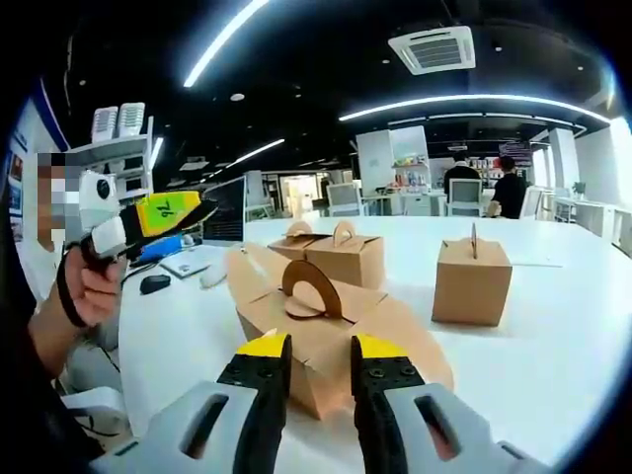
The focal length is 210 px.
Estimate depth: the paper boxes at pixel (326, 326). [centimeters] 13.5 centimeters.
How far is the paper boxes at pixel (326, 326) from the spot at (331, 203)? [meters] 2.856 meters.
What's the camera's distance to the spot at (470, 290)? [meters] 0.190 meters.
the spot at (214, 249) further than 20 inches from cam Yes.
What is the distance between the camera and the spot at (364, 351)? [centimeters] 9.0 centimeters.
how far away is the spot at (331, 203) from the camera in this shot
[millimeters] 2934 millimeters.
